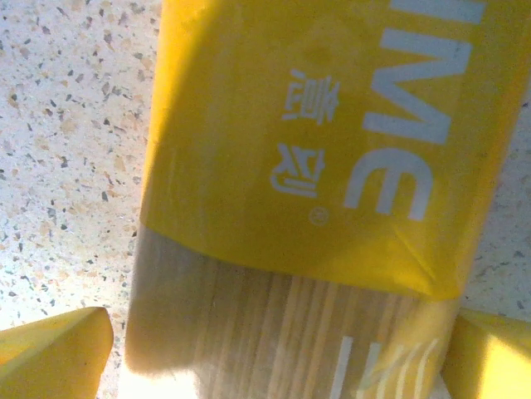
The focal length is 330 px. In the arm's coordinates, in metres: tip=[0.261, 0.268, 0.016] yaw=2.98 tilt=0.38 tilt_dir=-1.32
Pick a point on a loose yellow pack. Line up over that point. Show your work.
Loose yellow pack: pixel (316, 125)
Where the gripper would land: (271, 323)
Error right in the image ≈ 0.014 m
Error up in the image ≈ 0.053 m
Image right, in the arm's axes = (cos(yaw), sin(yaw)) = (cos(2.98), sin(2.98)) = (-0.987, 0.161)
Image up, in the arm's axes = (-sin(yaw), cos(yaw)) = (-0.161, -0.987)
Move = error right * image right + error up * image up = 0.014 * (-0.987, 0.161) + 0.053 * (-0.161, -0.987) = (-0.022, -0.050) m
Goal = tip + move = (0.261, 0.268) + (-0.022, -0.050) = (0.239, 0.218) m
Distance to move = sqrt((-0.022)^2 + (-0.050)^2) = 0.055 m
Lined up already (within 0.02 m)? 0.055 >= 0.02, so no
